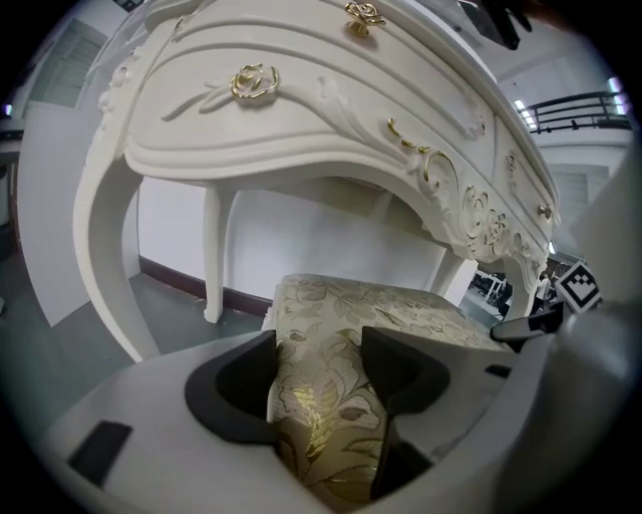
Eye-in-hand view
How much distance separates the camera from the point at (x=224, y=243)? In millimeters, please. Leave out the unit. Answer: 449
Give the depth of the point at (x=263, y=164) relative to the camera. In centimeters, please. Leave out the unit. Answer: 7.4
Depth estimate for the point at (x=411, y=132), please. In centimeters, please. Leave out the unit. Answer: 7.9
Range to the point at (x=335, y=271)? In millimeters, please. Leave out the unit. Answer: 614
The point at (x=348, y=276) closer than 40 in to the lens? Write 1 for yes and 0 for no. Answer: 1
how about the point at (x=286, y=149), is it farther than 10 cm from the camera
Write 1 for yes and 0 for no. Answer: 0
